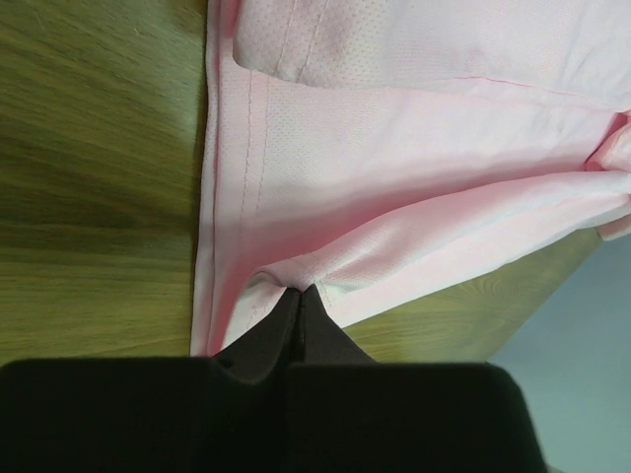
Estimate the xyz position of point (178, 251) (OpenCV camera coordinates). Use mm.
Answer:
(-52, 4, 143)

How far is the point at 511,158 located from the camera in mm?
247

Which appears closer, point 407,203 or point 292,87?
point 292,87

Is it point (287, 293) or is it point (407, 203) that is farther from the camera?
point (407, 203)

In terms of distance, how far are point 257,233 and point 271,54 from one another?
7.1 centimetres

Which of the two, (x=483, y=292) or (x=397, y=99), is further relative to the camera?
(x=483, y=292)

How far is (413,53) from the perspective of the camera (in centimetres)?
13.9

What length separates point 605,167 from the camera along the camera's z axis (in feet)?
1.081

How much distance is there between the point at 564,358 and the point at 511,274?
0.425m

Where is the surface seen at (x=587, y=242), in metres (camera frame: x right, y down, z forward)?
(0.438, 0.003, 0.622)

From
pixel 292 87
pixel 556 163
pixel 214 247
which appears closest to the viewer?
pixel 292 87

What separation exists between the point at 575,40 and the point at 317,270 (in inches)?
7.20

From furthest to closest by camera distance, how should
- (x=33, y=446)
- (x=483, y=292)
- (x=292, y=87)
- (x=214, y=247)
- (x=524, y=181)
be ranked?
1. (x=483, y=292)
2. (x=524, y=181)
3. (x=214, y=247)
4. (x=292, y=87)
5. (x=33, y=446)

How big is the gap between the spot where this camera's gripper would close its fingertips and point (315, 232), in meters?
0.036

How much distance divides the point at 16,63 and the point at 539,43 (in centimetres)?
20.6

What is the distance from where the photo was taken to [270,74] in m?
0.110

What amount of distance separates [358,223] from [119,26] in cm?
12.6

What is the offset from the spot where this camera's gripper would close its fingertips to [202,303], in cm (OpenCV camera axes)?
(-4.3, 0.8, 1.5)

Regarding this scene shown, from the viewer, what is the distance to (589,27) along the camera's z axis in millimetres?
196

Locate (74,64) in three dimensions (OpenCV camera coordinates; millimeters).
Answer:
(-57, -41, 89)

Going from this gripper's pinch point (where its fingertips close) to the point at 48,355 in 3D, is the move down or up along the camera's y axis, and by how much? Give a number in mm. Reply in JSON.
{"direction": "down", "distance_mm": 22}

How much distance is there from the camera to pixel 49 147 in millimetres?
97

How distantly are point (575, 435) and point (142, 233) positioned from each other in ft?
2.929

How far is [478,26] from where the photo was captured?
0.153 meters

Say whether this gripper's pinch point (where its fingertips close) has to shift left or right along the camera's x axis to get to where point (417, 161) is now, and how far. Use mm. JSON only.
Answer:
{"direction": "right", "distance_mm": 56}

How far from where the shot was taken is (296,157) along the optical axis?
5.70 inches

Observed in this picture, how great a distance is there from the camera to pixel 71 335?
13.8 centimetres
